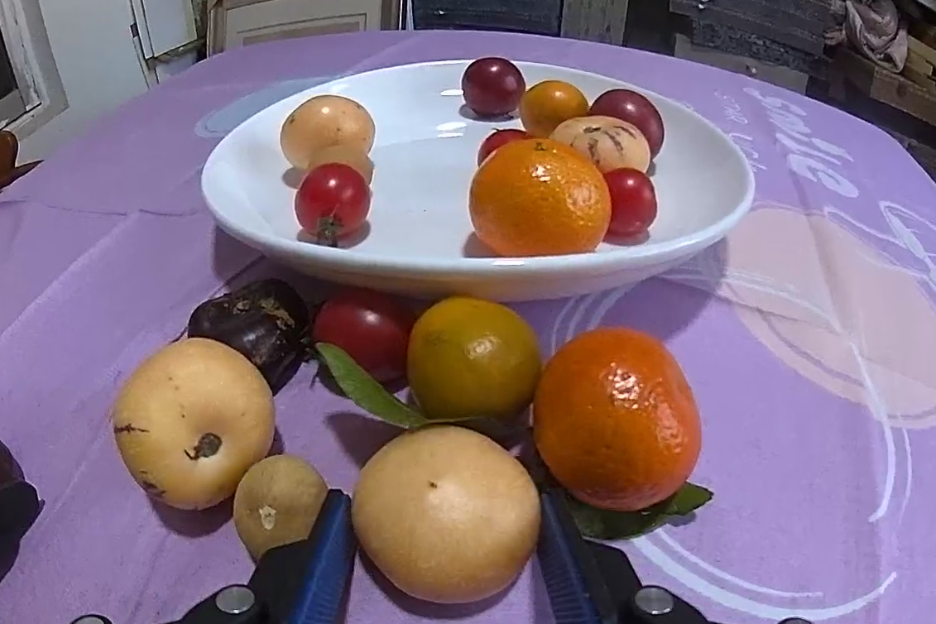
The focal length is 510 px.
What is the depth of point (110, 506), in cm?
13.7
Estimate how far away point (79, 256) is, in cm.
24.2
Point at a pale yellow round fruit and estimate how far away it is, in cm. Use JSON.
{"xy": [448, 511], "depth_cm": 10.2}
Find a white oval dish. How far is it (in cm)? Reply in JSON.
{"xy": [443, 152], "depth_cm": 26.2}
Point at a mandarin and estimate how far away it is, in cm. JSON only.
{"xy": [617, 433], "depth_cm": 10.9}
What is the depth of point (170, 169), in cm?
30.8
